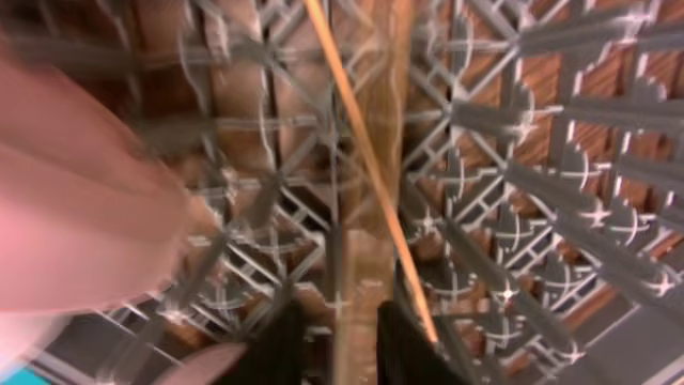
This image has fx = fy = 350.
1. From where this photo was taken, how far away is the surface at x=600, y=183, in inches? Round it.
Its depth is about 9 in.
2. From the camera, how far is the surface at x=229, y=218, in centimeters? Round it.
Close to 23 cm.
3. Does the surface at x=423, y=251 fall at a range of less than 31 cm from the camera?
Yes.
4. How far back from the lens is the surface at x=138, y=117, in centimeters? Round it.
It's roughly 21 cm from the lens.
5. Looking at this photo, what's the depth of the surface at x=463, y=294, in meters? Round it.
The depth is 0.25 m.
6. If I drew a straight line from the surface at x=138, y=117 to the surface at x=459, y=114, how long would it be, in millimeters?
Straight line: 192 mm.
